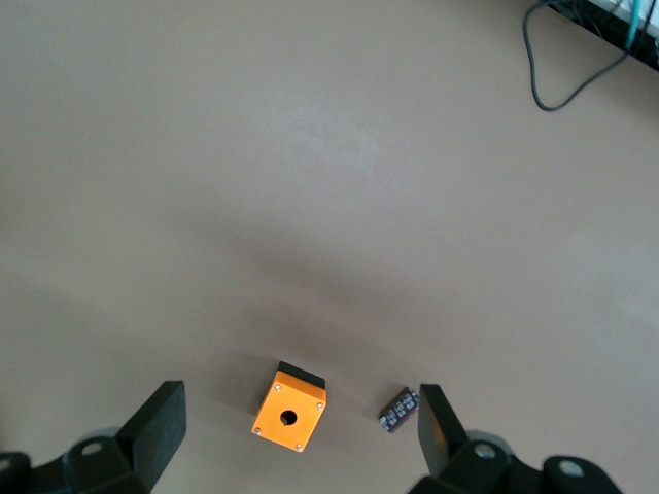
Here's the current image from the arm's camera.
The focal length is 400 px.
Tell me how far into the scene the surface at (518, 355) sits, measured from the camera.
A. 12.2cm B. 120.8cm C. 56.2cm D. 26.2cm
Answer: C
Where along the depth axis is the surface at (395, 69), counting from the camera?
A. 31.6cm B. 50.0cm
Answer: B
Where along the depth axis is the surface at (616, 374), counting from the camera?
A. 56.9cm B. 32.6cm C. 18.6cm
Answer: A
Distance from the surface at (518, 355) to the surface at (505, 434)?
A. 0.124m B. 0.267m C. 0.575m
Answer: A
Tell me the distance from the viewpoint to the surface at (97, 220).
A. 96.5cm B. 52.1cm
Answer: B
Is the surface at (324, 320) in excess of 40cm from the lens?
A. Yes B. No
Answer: A
